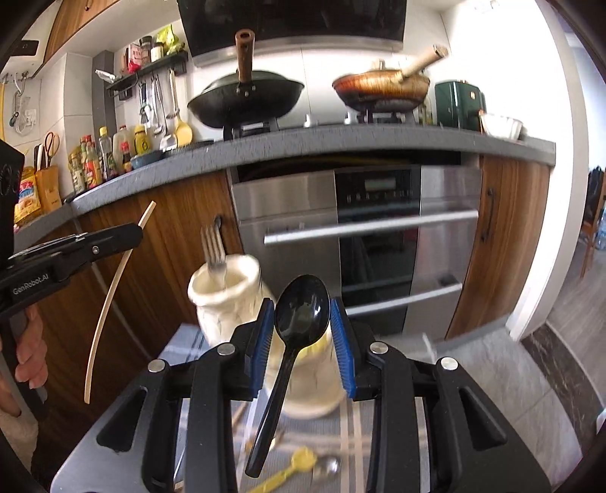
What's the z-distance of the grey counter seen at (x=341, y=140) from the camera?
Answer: Around 0.371 metres
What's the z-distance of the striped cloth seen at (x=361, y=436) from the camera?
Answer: Around 0.189 metres
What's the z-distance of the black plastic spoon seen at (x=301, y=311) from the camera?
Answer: Around 0.119 metres
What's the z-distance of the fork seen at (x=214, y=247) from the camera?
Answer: Around 0.265 metres
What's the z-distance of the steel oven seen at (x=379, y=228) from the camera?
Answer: Around 0.430 metres
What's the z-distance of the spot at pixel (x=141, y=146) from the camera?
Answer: Around 0.775 metres
